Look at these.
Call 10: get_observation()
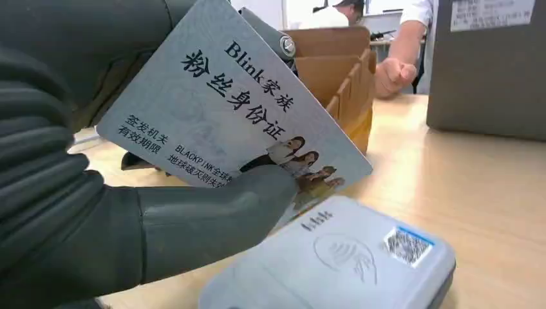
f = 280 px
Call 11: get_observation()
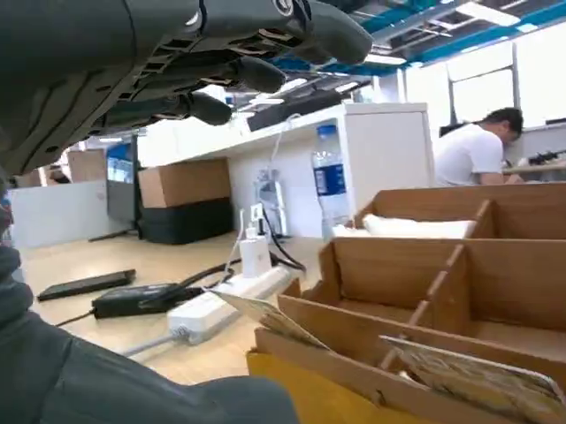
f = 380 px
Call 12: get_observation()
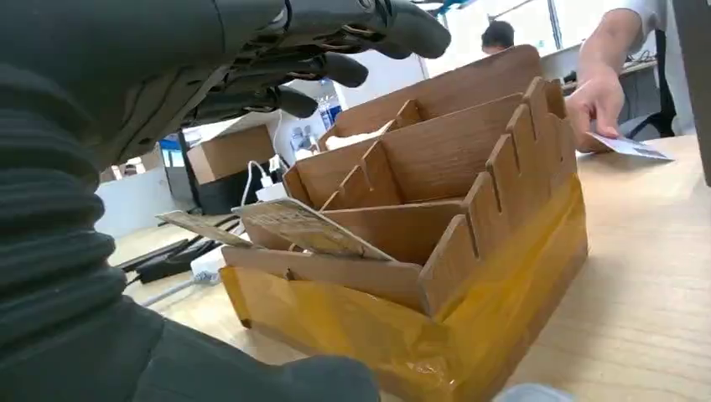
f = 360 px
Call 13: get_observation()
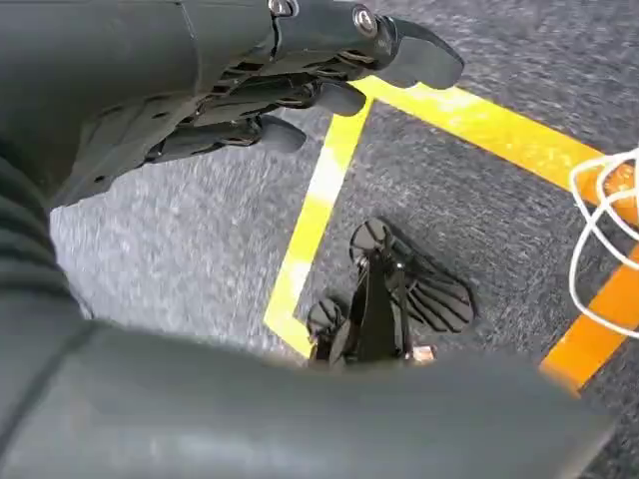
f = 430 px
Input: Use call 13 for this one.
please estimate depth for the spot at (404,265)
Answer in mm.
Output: 730
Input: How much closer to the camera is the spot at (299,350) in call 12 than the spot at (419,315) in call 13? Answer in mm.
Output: 523
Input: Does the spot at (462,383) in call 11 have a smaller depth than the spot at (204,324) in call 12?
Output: Yes
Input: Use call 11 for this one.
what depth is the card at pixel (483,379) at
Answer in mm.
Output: 124
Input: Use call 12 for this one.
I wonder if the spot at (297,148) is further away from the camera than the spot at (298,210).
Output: Yes
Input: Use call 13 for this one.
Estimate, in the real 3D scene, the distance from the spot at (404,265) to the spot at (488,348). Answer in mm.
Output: 200
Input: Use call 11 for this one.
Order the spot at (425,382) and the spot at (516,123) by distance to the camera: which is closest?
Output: spot at (425,382)
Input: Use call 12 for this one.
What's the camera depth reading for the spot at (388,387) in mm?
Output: 166
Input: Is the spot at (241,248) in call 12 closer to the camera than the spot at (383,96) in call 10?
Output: Yes
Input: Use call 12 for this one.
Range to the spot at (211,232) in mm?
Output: 245
